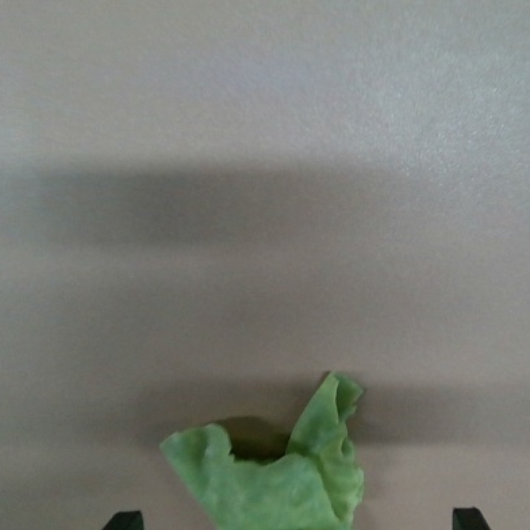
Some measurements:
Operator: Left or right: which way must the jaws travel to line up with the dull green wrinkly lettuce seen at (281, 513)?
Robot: Left for the dull green wrinkly lettuce seen at (281, 513).
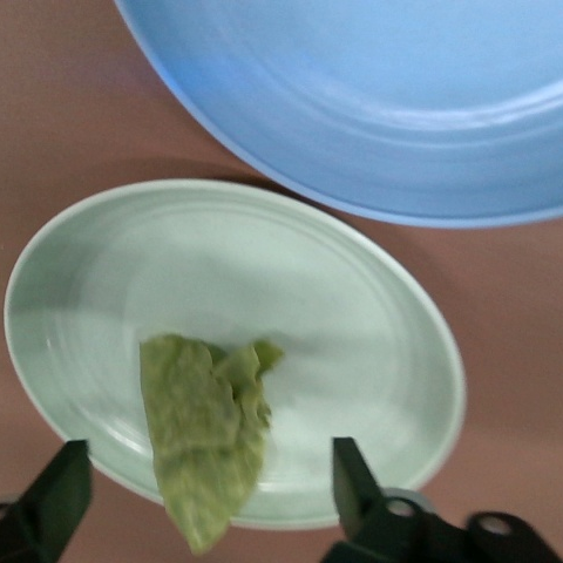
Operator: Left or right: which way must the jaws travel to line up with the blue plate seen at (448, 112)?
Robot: Right for the blue plate seen at (448, 112).
